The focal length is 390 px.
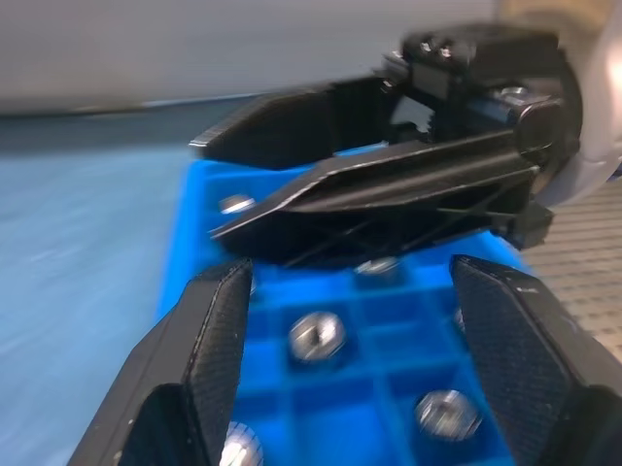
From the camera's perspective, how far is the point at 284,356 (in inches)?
9.07

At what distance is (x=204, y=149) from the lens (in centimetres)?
12.2

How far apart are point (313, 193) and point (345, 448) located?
0.524ft

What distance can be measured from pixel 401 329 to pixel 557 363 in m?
0.186

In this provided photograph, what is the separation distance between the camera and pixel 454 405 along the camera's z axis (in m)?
0.195

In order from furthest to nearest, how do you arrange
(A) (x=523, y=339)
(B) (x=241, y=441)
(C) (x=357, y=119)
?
(B) (x=241, y=441) → (C) (x=357, y=119) → (A) (x=523, y=339)

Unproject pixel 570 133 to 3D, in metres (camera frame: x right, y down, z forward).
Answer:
(0.075, -0.029, 0.109)

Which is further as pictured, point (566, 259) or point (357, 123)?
point (566, 259)

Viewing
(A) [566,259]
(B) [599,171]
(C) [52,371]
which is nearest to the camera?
(B) [599,171]

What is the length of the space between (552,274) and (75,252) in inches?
17.18

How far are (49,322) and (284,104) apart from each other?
0.271 meters

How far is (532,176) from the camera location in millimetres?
91

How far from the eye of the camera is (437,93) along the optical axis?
11.5 cm

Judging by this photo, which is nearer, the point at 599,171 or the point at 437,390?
the point at 599,171

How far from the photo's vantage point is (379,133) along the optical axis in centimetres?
15.5

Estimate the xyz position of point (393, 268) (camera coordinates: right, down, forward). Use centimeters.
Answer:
(6.0, 2.5, 28.0)

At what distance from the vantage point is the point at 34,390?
0.241 m

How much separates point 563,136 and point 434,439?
15.6 cm

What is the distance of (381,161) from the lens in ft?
0.277

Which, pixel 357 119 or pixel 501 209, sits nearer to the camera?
pixel 501 209

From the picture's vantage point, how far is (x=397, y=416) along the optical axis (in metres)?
0.196

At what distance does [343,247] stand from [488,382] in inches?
1.72

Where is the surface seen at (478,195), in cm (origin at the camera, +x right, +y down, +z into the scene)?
(4.0, -0.9, 9.0)
